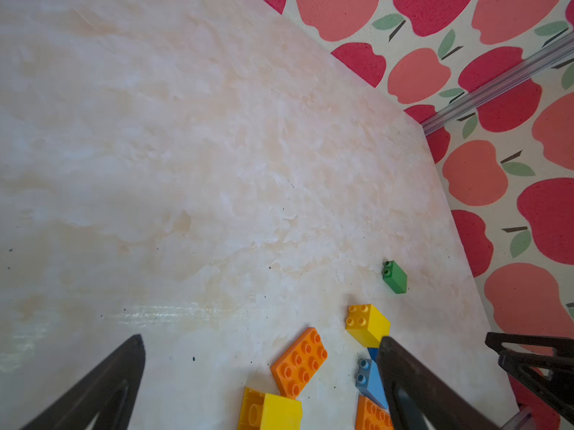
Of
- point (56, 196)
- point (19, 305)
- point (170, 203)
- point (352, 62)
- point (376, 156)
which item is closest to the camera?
point (19, 305)

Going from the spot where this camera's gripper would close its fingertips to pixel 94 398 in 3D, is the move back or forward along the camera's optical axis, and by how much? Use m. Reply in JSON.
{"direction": "back", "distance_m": 0.032}

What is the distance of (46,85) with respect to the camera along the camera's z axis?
17.3cm

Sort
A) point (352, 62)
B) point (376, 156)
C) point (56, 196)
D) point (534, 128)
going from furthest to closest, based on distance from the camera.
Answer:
point (534, 128) → point (352, 62) → point (376, 156) → point (56, 196)

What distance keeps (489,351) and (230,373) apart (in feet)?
2.04

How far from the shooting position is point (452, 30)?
23.81 inches

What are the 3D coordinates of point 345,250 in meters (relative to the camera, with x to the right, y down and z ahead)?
(0.082, 0.048, 0.362)

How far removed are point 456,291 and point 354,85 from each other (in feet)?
1.60

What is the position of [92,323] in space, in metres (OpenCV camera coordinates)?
(-0.134, 0.070, 0.152)

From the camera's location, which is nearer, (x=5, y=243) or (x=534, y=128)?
(x=5, y=243)

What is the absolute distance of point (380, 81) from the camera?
699mm

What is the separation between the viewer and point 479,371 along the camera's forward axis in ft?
1.68

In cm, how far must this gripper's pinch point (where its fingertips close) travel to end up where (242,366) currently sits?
14.2

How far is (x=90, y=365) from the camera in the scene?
14.6 centimetres

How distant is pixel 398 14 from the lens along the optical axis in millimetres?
553

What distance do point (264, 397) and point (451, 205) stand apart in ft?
2.66

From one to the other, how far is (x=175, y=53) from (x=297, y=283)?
29.2cm

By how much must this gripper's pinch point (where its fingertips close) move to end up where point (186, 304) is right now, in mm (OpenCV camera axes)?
(-75, 22, 100)

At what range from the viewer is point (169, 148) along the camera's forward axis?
0.23 meters

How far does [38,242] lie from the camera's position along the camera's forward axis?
0.14 m

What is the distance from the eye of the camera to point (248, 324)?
22.7 cm

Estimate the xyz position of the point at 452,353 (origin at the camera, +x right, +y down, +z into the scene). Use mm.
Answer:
(291, 230, 469)

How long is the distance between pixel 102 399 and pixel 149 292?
12.6 centimetres

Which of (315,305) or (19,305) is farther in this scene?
(315,305)

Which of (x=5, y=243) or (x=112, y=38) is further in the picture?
(x=112, y=38)

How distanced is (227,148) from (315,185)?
0.15 metres

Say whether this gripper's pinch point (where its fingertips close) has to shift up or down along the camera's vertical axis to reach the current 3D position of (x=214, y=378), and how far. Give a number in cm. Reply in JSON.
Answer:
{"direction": "down", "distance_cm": 7.7}
